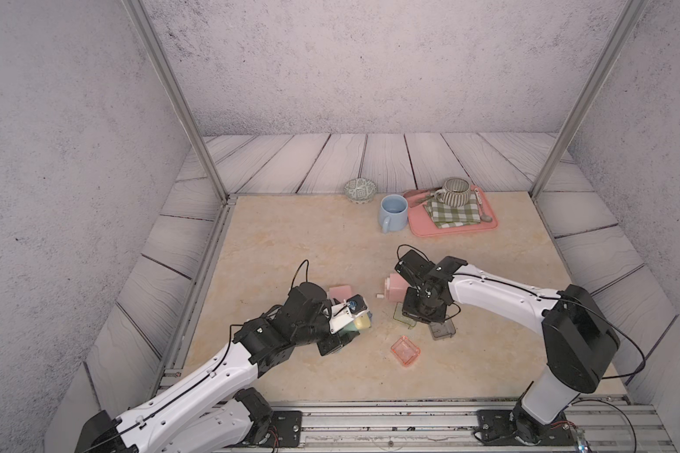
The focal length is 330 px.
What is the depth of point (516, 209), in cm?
119.4
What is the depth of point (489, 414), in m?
0.76
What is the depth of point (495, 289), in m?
0.55
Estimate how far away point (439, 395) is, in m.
0.80
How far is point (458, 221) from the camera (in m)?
1.13
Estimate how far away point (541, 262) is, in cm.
104.4
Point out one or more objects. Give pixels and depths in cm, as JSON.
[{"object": "green checkered cloth", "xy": [443, 216], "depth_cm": 114.7}, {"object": "metal spoon", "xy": [485, 219], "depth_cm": 114.4}, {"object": "pink serving tray", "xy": [419, 224], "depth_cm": 114.0}, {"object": "red transparent tray", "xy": [403, 348], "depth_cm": 87.0}]
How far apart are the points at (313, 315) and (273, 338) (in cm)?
7.8
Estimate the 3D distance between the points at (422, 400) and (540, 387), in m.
0.32
